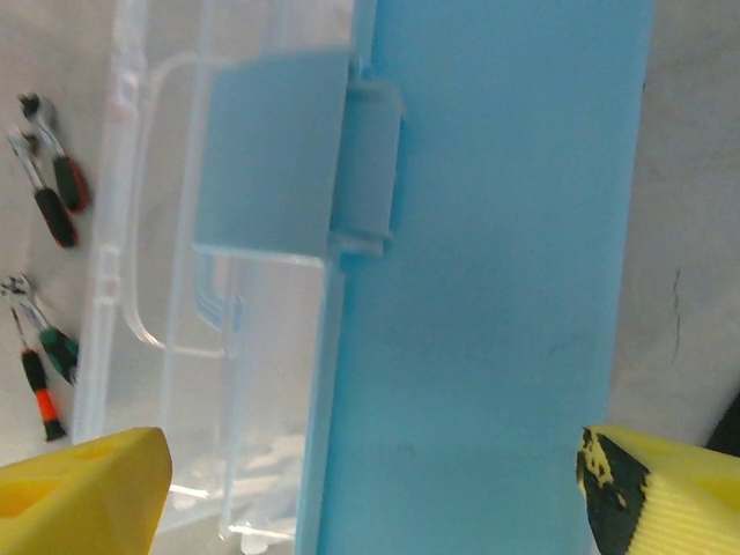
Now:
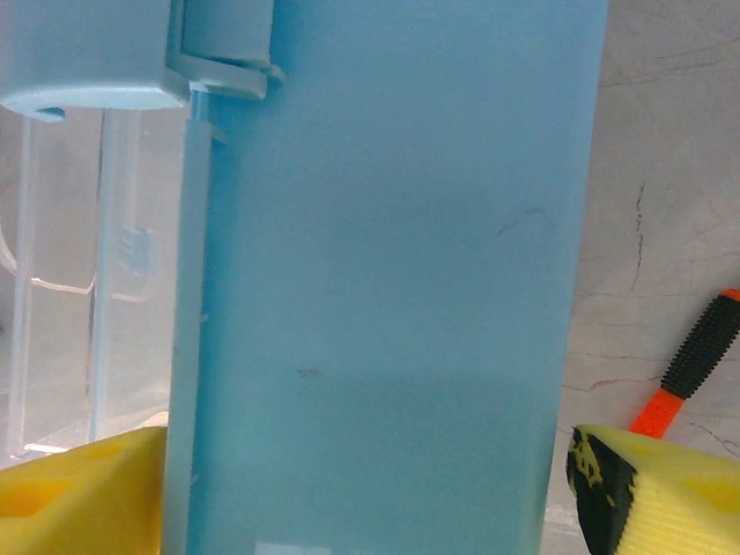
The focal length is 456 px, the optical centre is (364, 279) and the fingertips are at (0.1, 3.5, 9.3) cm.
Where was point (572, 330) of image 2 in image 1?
[615, 400]
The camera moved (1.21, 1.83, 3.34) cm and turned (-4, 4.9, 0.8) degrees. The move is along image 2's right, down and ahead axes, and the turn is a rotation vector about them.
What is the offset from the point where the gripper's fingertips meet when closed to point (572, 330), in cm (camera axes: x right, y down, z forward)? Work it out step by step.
Match in image 1: (615, 400)
Lens distortion: small, but the parallax is too slight for a reliable depth
Estimated depth ≈ 20.1 cm
Right of the camera = (x − centre x) × depth / focal length = (572 − 364) × 20.1 / 456 = 9.2 cm
Down from the camera = (y − centre y) × depth / focal length = (330 − 279) × 20.1 / 456 = 2.2 cm
From the fingertips = (right, down, depth) − fingertips = (9.2, 2.2, 20.1) − (0.1, 3.5, 9.3) = (9.1, -1.3, 10.8) cm
Is that point where the fingertips would close? no
